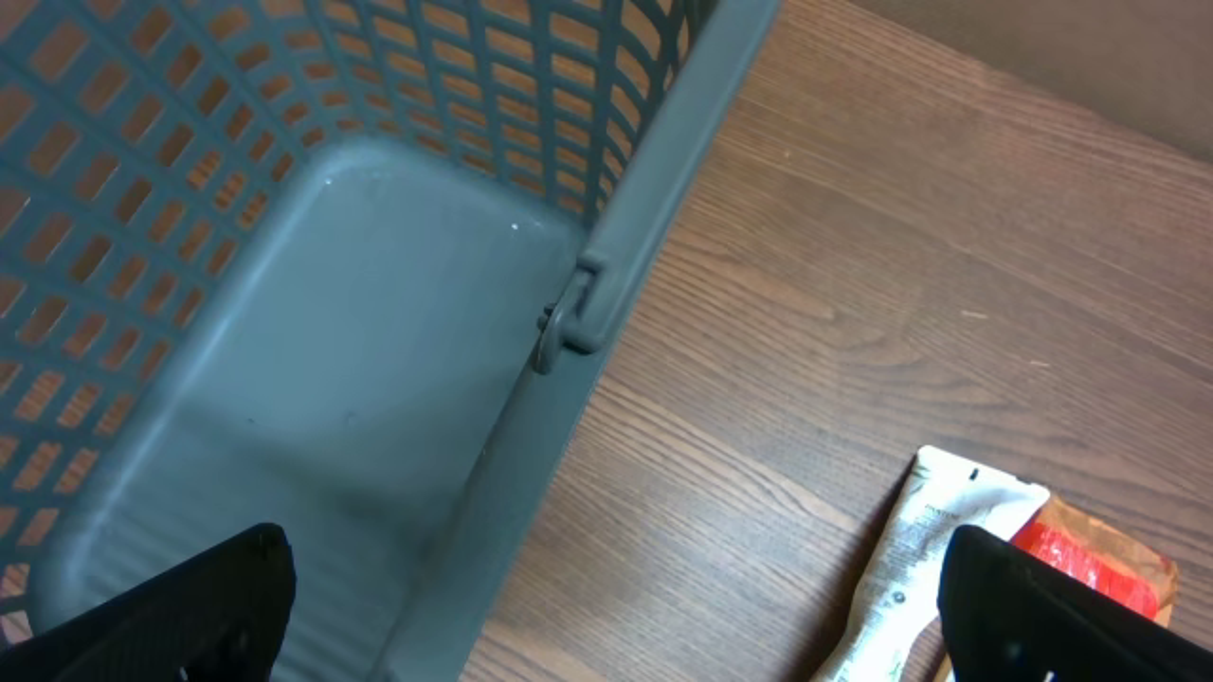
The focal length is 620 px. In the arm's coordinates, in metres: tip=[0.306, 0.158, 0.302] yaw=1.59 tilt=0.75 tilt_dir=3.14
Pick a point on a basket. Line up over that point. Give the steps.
Basket: at (326, 182)
Going straight down, the gripper lands at: (594, 537)
Offset right in the image ≈ -0.192 m
Offset up in the image ≈ 0.234 m
Image right, in the arm's axes = (cos(yaw), sin(yaw)) = (cos(1.59), sin(1.59)) = (-0.019, 1.000)
Image up, in the arm's axes = (-sin(yaw), cos(yaw)) = (-1.000, -0.019)
Move = offset right × image right + offset up × image up = -0.192 × (-0.019, 1.000) + 0.234 × (-1.000, -0.019) = (-0.230, -0.196) m
New position = tip + move = (0.306, 0.158) + (-0.230, -0.196) = (0.076, -0.038) m
Distance to move = √((-0.230)² + (-0.196)²) = 0.302 m
Lined up before moving (within 0.02 m)? 0.302 ≥ 0.02, so no
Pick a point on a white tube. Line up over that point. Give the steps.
White tube: at (958, 491)
Going straight down, the gripper lands at: (594, 537)
Offset right in the image ≈ 0.218 m
Offset up in the image ≈ 0.029 m
Image right, in the arm's axes = (cos(yaw), sin(yaw)) = (cos(1.59), sin(1.59)) = (-0.019, 1.000)
Image up, in the arm's axes = (-sin(yaw), cos(yaw)) = (-1.000, -0.019)
Move = offset right × image right + offset up × image up = 0.218 × (-0.019, 1.000) + 0.029 × (-1.000, -0.019) = (-0.033, 0.217) m
New position = tip + move = (0.306, 0.158) + (-0.033, 0.217) = (0.273, 0.375) m
Distance to move = √((-0.033)² + 0.217²) = 0.219 m
Lined up before moving (within 0.02 m)? 0.219 ≥ 0.02, so no
